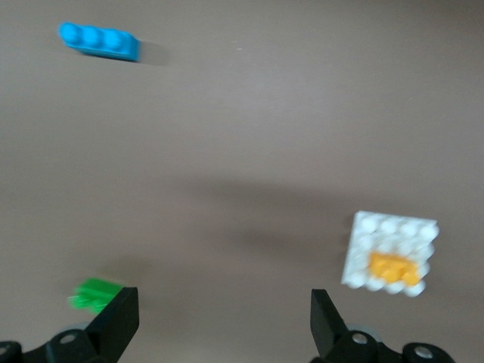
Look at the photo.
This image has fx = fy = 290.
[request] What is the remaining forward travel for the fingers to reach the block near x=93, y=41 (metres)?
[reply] 0.276 m
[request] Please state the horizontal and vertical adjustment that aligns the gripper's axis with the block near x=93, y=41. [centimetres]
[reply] 20.7 cm left; 24.5 cm up
